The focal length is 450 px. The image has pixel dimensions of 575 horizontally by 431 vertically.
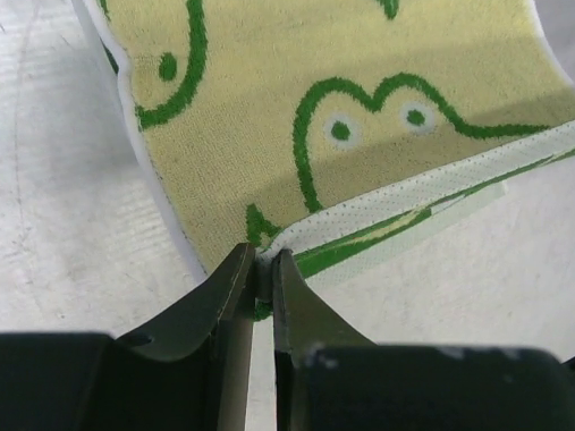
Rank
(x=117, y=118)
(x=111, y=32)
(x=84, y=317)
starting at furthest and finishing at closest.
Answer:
(x=84, y=317)
(x=117, y=118)
(x=111, y=32)

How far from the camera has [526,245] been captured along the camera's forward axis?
14.82 inches

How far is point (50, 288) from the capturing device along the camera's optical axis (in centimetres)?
23.7

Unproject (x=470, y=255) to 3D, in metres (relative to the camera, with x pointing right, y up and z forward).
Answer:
(0.143, -0.032, 0.353)

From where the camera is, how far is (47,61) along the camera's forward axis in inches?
8.04

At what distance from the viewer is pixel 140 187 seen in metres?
0.239

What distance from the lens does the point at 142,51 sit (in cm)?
20.6

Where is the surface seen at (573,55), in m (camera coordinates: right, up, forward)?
(0.213, 0.120, 0.331)

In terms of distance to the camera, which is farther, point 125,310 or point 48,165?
point 125,310

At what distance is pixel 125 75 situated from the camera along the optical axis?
8.05 inches

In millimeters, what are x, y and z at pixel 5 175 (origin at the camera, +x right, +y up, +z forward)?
(-137, 20, 212)

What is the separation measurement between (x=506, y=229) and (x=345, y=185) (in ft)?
0.685

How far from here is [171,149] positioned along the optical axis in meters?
0.208

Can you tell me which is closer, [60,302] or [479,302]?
[60,302]

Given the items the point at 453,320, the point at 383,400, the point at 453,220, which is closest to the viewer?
the point at 383,400

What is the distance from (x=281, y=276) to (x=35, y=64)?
170 mm

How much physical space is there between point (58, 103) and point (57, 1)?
0.046 m

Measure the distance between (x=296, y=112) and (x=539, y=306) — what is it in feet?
1.049

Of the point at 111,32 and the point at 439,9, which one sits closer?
the point at 111,32

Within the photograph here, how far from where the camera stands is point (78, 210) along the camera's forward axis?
0.230m

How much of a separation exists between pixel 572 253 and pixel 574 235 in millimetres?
18

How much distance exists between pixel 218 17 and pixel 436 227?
21.1 centimetres

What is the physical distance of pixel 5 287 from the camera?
0.746 feet
